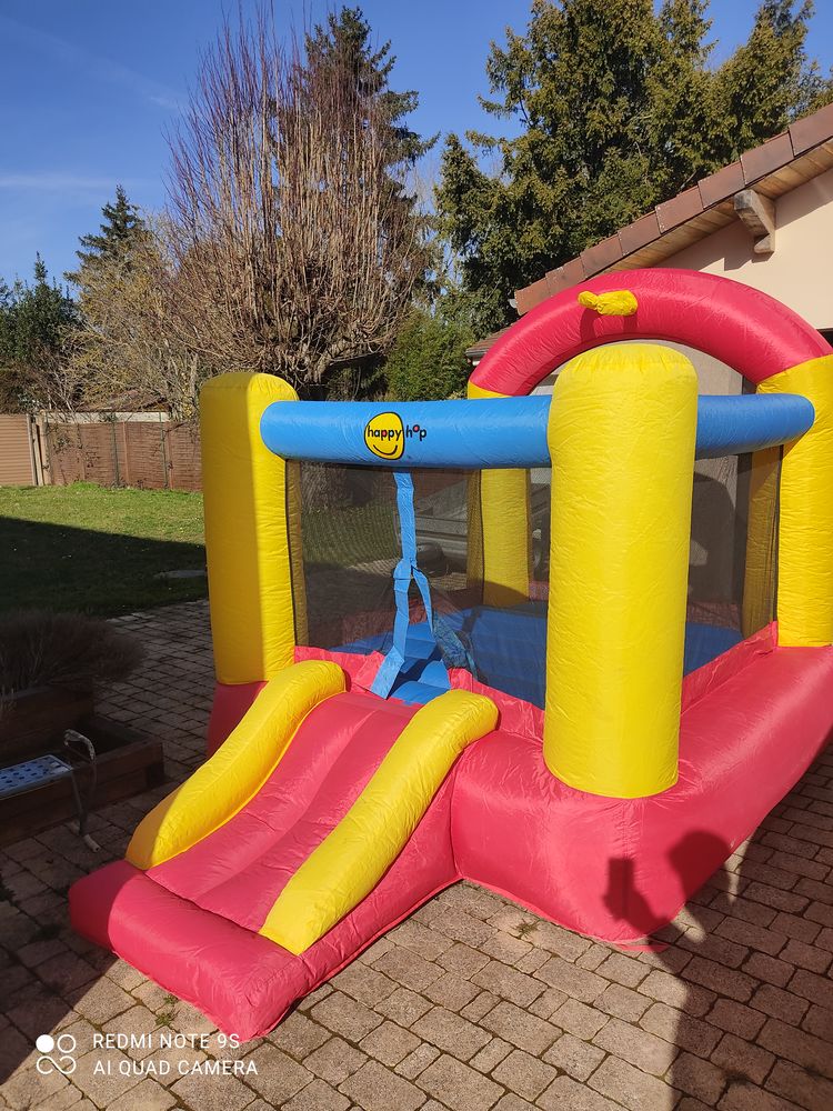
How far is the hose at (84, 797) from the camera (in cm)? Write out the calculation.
Edge pixels: (76, 730), (95, 853)
Real size ≈ 47.3 cm
Size in the image = √((95 - 76)² + (853 - 730)²) = 124 px
Focal length ≈ 830 px
Depth = focal length · real size / size in the image = 830 · 47.3 / 124 = 316.6 cm
